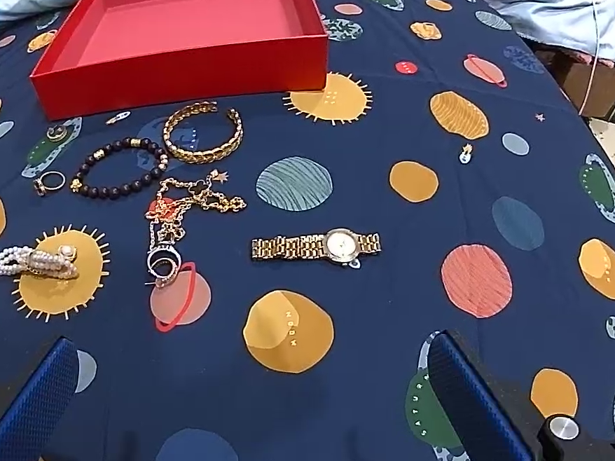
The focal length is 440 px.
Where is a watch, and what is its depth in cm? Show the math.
Position in the image: (339, 244)
Edges: (252, 241), (380, 248)
Size in the image = sqrt((380 - 252)**2 + (248 - 241)**2) = 128 px
True size ~ 7.7 cm
Depth = focal length * true size / size in the image = 440 * 7.7 / 128 = 26.5 cm
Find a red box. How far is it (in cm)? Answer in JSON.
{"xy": [210, 26], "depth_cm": 42.8}
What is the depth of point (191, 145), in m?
0.316
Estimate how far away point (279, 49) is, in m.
0.310
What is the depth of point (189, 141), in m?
0.318
